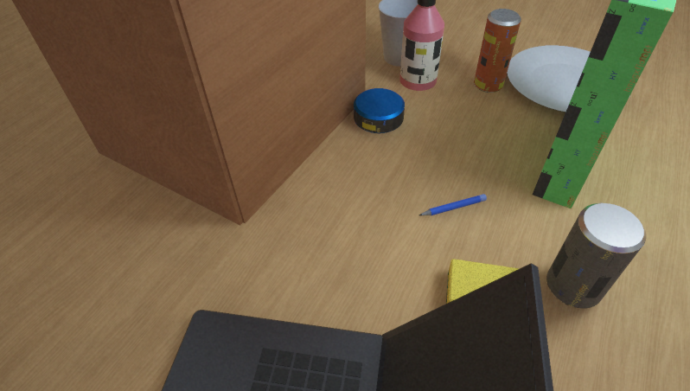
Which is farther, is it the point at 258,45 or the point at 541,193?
the point at 541,193

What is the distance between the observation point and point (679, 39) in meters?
0.944

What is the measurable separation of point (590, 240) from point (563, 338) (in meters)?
0.128

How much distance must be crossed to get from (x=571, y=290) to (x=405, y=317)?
0.192m

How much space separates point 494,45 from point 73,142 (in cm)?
71.1

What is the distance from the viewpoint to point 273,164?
65.7 cm

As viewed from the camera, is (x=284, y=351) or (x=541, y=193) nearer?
(x=284, y=351)

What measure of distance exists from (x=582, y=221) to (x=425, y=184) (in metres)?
0.246

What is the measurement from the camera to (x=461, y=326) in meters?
0.418

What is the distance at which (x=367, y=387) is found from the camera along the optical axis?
0.485 meters

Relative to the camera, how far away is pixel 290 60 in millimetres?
596

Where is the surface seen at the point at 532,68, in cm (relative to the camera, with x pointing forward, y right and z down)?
(87.6, 35.2, -23.8)

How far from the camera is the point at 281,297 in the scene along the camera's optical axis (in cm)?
57.2

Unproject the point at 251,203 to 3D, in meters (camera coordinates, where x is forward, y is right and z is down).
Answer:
(0.645, -0.129, 0.011)

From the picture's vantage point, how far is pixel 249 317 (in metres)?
0.542

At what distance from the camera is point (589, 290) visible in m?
0.516

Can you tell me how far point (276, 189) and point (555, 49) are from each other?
2.025ft

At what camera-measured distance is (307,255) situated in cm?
61.2

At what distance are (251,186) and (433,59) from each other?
398 mm

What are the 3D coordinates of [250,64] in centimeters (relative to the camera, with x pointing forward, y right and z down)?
(53.3, -10.8, -14.9)
